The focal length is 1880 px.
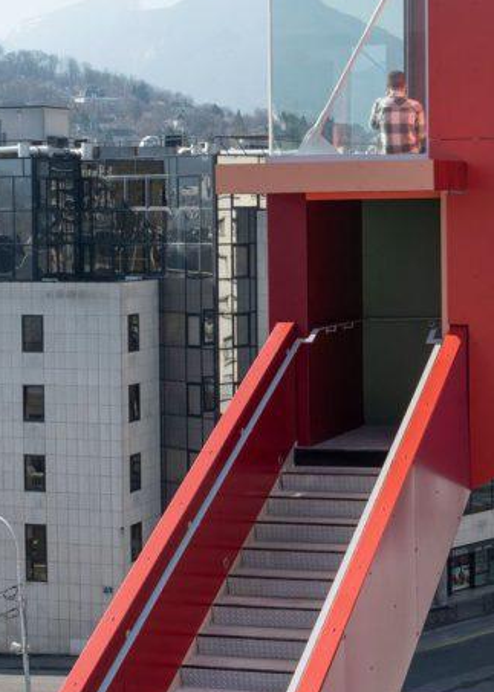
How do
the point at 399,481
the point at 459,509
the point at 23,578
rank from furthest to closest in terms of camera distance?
the point at 23,578, the point at 459,509, the point at 399,481

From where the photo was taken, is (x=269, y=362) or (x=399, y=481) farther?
(x=269, y=362)

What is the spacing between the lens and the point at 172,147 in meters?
75.7

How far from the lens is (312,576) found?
14796 millimetres

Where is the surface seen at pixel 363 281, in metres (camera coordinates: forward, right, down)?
(18.78, 1.15, -0.63)

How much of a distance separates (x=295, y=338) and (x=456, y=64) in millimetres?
3025

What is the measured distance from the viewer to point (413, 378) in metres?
18.9

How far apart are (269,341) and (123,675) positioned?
4.92 metres

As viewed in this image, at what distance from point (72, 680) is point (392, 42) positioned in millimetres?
6689

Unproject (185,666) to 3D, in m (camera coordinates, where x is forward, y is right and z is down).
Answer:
(13.67, -0.45, 2.35)

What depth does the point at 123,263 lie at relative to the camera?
2681 inches

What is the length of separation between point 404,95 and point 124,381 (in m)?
49.4

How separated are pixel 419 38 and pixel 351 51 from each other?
583mm

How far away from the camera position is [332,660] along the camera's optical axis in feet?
38.2

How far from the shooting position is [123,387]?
6451 cm

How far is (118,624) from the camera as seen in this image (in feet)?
41.1

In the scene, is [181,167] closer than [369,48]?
No

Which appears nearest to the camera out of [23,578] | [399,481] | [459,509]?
[399,481]

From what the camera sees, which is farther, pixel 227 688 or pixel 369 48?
pixel 369 48

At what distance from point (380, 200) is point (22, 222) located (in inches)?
1928

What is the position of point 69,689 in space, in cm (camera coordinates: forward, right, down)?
(1196, -114, 221)

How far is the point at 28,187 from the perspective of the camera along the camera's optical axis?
6651 cm

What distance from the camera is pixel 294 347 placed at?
16729mm
